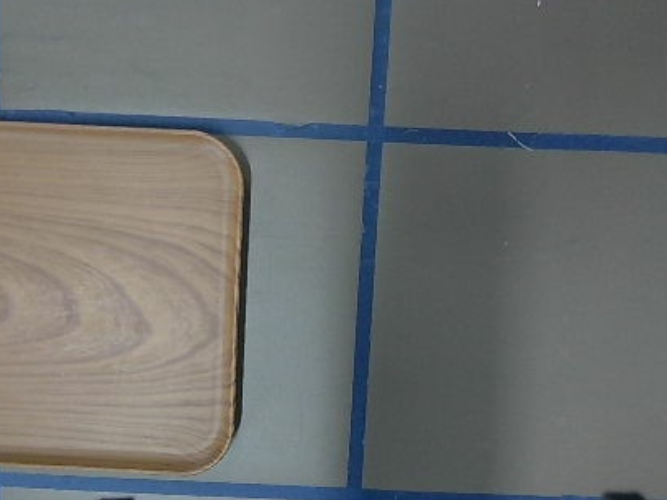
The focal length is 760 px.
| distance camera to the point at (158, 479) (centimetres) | 50.9 |
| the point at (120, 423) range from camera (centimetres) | 50.1 |
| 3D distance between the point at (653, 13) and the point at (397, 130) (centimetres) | 17.4 |
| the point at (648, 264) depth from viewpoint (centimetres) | 50.1 |
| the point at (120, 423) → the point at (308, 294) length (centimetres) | 15.3 |
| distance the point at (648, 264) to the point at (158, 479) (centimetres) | 35.3 |
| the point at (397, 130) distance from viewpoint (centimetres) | 48.4 |
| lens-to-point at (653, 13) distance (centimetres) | 47.9 |
